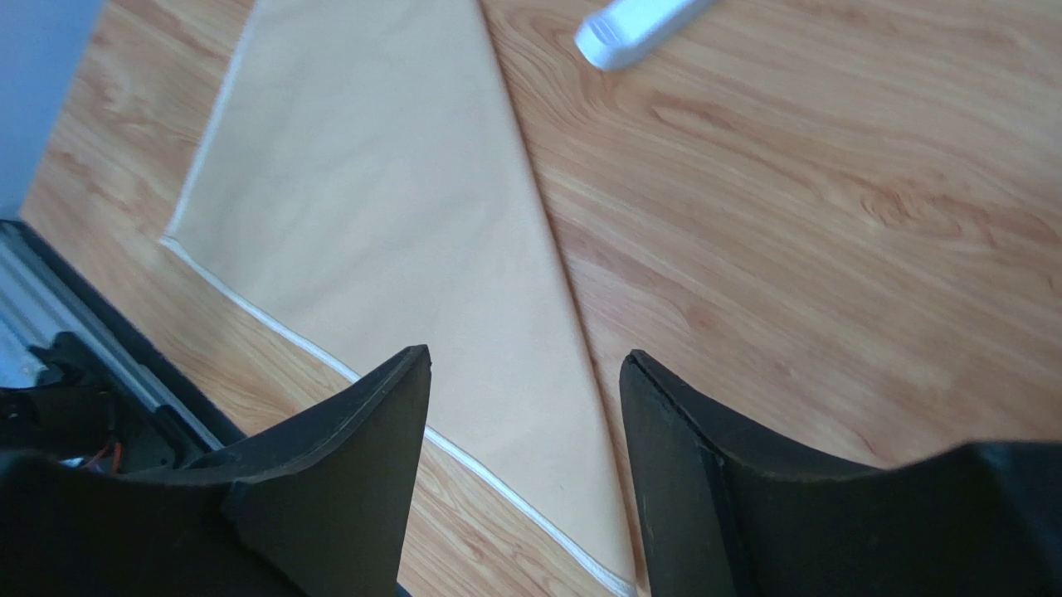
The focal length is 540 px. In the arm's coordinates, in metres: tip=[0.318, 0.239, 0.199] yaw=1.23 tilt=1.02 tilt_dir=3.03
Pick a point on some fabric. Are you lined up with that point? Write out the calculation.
Fabric: at (359, 220)
Going straight down, the gripper lands at: (632, 353)
Error right in the image ≈ -0.198 m
Error up in the image ≈ 0.097 m
Image right, in the arm's axes = (cos(yaw), sin(yaw)) = (cos(1.23), sin(1.23)) = (0.334, 0.942)
Image up, in the arm's axes = (-sin(yaw), cos(yaw)) = (-0.942, 0.334)
Move = error right × image right + error up × image up = -0.198 × (0.334, 0.942) + 0.097 × (-0.942, 0.334) = (-0.158, -0.154) m
New position = tip + move = (0.318, 0.239) + (-0.158, -0.154) = (0.160, 0.085) m
Length of the move = √((-0.158)² + (-0.154)²) = 0.221 m
Lined up (within 0.02 m)? 0.221 ≥ 0.02, so no
